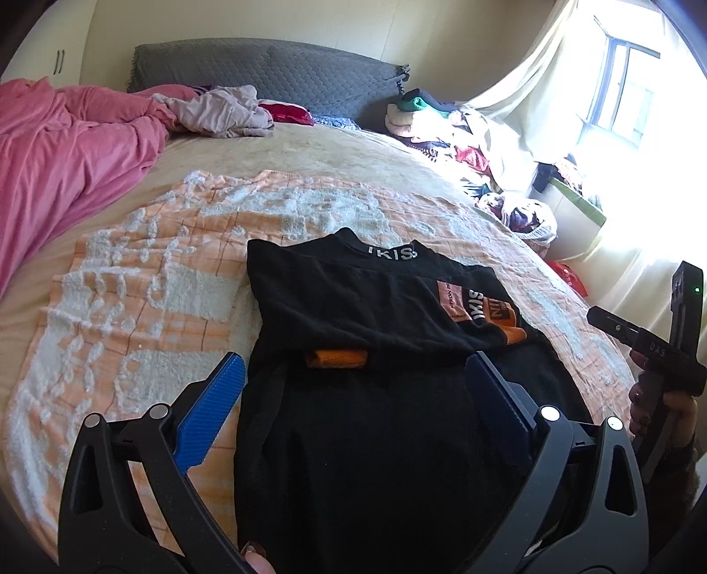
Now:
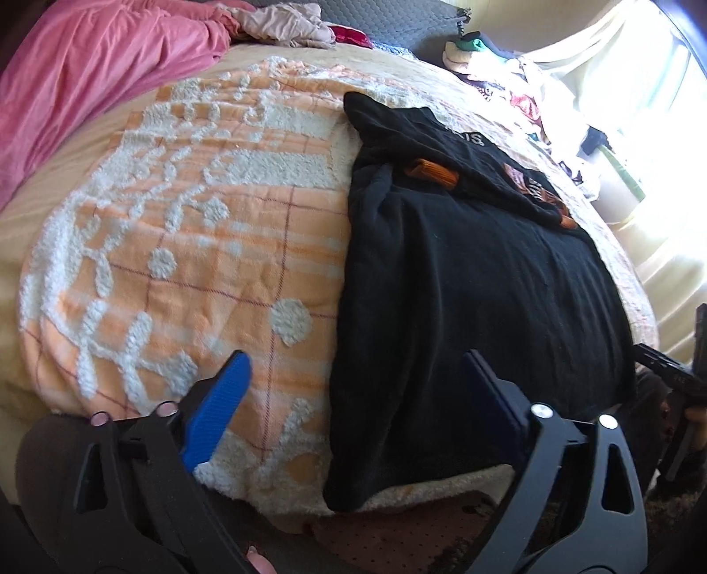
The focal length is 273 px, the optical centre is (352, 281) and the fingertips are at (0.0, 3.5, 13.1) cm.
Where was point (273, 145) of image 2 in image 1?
[172, 342]
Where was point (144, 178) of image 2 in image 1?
[70, 382]
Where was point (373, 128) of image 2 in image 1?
[270, 309]
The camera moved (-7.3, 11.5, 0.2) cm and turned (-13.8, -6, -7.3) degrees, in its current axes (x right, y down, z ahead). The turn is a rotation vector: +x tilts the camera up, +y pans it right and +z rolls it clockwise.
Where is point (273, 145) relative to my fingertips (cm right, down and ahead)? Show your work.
Match in image 1: (172, 342)
Lens distortion: too large to triangulate
Estimated depth ≈ 23.4 cm
Right of the camera ≈ -7.7 cm
Down from the camera ≈ -13.2 cm
From the fingertips = (right, down, depth) − fingertips = (-7.7, -13.2, 23.4) − (0.0, 3.5, 13.1) = (-7.7, -16.7, 10.3) cm
If I closed now, would that point be between the fingertips? no
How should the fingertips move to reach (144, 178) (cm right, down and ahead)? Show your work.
Match in image 1: (70, 382)
Lens distortion: too large to triangulate
Estimated depth ≈ 17.2 cm
Right of the camera ≈ -18.1 cm
Down from the camera ≈ -9.0 cm
From the fingertips = (right, down, depth) − fingertips = (-18.1, -9.0, 17.2) − (0.0, 3.5, 13.1) = (-18.1, -12.5, 4.1) cm
If I closed now, would that point be between the fingertips? no
